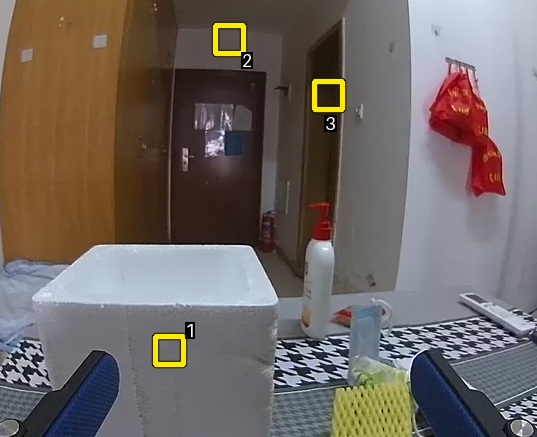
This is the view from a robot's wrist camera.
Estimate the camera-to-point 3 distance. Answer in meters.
2.86

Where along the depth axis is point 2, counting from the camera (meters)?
3.73

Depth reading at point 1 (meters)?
0.22

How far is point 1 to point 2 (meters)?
4.15

